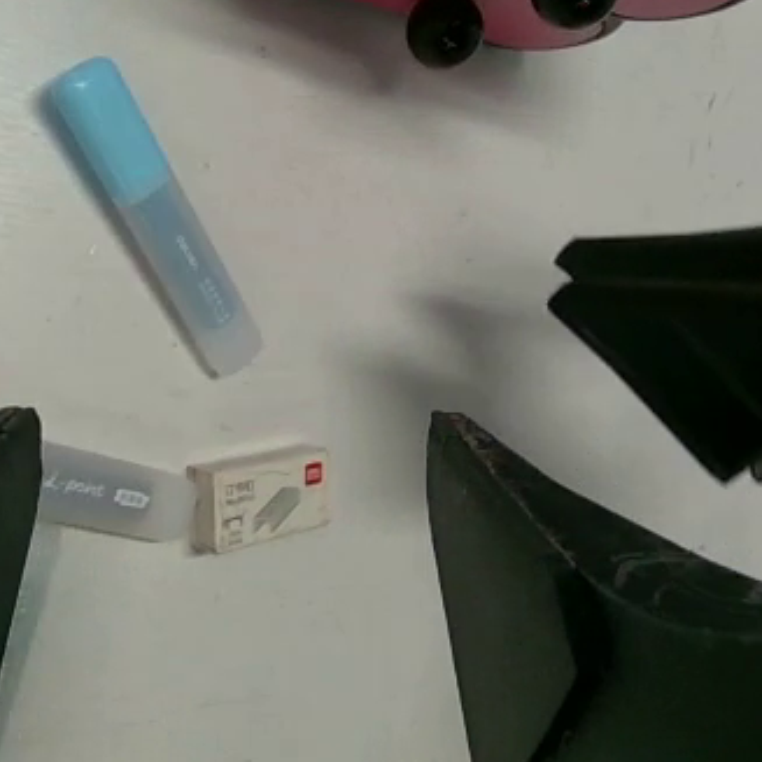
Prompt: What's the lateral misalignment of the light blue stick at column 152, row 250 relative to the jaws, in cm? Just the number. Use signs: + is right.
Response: -3.3

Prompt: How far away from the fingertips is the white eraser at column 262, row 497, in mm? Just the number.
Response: 189

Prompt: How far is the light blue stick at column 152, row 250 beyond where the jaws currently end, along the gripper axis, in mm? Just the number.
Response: 135

